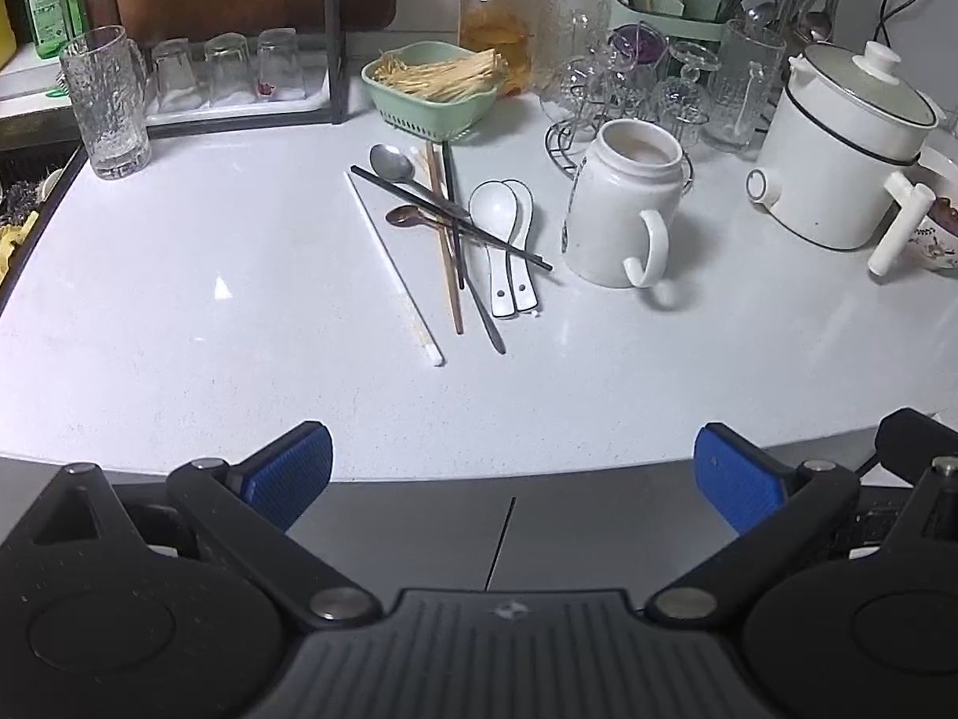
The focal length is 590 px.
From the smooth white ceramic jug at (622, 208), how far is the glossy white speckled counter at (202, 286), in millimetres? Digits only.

353

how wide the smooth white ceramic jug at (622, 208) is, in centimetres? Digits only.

8.6

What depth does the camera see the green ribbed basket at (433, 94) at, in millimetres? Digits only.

605

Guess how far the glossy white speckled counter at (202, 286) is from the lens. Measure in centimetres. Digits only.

45.0

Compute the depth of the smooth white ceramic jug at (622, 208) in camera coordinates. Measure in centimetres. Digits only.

44.4

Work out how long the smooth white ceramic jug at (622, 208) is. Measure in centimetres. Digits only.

14.5

